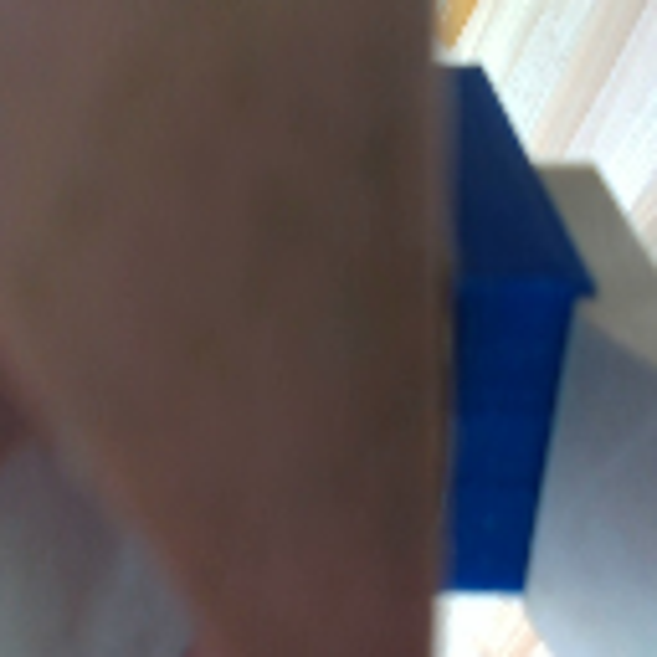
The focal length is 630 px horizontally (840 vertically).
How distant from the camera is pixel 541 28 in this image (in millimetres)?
510

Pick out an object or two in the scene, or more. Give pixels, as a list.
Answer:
- blurred pink cup [218, 310]

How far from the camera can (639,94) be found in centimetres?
51.4

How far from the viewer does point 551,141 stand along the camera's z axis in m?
0.54

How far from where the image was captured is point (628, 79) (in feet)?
1.68

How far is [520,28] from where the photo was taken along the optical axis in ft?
1.68

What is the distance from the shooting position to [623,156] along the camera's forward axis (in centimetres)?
53.3
